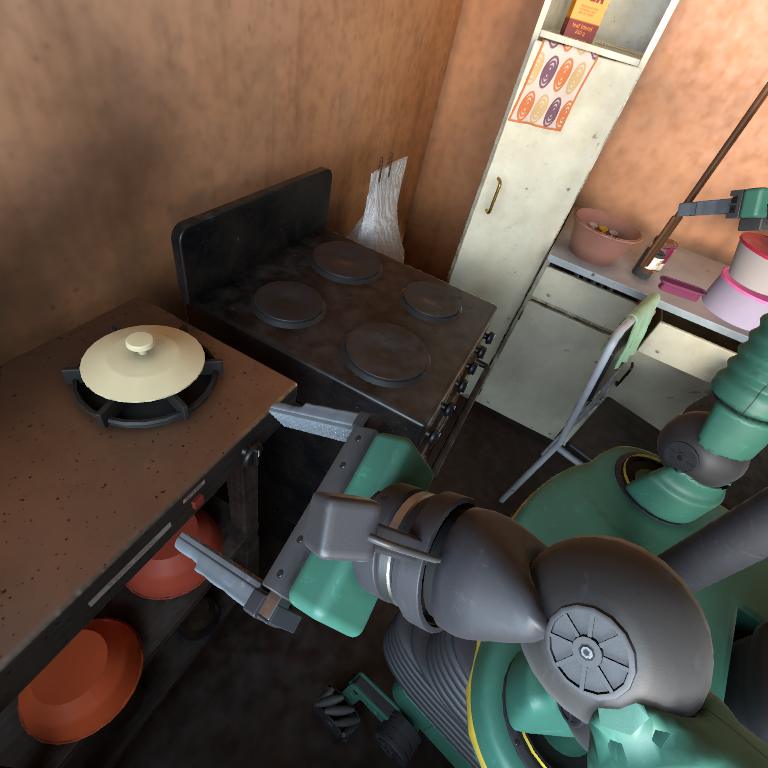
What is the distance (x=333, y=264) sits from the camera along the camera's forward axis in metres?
1.08

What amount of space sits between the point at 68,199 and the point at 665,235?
44.97 inches

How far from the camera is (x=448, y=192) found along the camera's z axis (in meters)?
2.09

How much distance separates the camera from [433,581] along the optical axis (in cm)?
19.6

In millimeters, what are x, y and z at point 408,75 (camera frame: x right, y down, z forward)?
(89, -1117, 1540)

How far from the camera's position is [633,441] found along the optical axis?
147.1 centimetres

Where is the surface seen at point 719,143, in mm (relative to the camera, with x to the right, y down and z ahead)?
(1222, -876, 1549)

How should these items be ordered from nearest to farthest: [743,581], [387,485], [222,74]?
[387,485] < [743,581] < [222,74]

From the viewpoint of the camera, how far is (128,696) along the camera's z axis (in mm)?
775

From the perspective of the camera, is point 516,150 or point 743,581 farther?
point 516,150

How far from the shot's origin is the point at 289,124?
1098 millimetres

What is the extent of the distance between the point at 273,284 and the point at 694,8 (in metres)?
1.67

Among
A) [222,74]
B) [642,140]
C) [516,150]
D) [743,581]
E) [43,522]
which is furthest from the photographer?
[642,140]

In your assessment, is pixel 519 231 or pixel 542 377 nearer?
pixel 519 231

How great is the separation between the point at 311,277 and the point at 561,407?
1272 millimetres

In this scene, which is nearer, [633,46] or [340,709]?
[340,709]

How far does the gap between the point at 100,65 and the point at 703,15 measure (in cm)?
180.3

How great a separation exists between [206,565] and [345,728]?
109.7 centimetres

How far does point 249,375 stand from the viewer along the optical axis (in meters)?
0.74

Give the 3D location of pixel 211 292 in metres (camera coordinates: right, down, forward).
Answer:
(-0.376, -0.200, 0.928)

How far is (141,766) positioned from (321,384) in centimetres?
103.8

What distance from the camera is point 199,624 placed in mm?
1078

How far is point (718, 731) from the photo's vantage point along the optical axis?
14.5cm
